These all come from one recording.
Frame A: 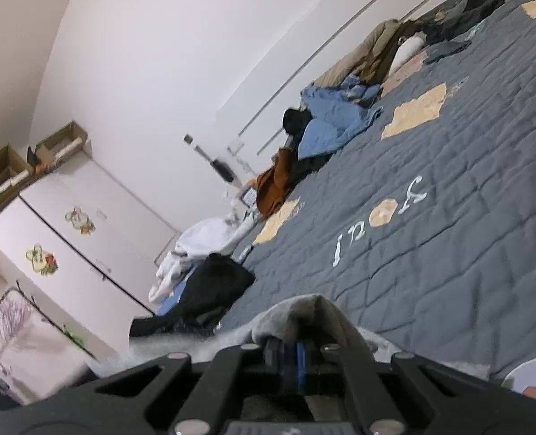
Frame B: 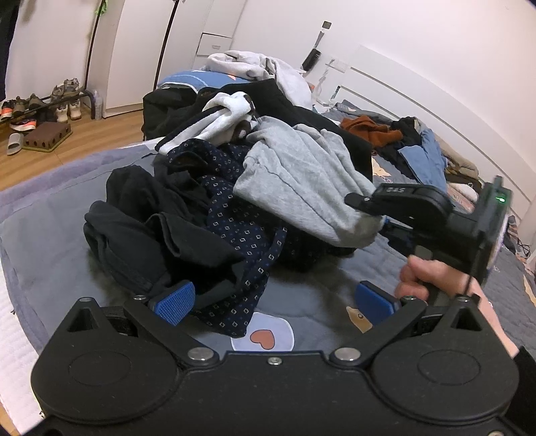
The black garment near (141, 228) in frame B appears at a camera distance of 0.18m.
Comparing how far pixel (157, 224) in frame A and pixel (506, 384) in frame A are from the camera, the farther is pixel (157, 224) in frame A.
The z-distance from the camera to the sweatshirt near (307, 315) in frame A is 0.10m.
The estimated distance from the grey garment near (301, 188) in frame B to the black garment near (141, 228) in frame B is 0.18m.
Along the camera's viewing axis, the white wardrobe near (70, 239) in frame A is 2.12m out.
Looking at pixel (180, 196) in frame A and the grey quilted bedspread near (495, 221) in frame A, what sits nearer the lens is the grey quilted bedspread near (495, 221) in frame A.
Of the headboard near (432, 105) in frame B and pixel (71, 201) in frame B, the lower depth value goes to pixel (71, 201) in frame B.
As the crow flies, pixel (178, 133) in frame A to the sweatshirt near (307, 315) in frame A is 2.31m.
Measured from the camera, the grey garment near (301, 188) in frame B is 0.28m away.
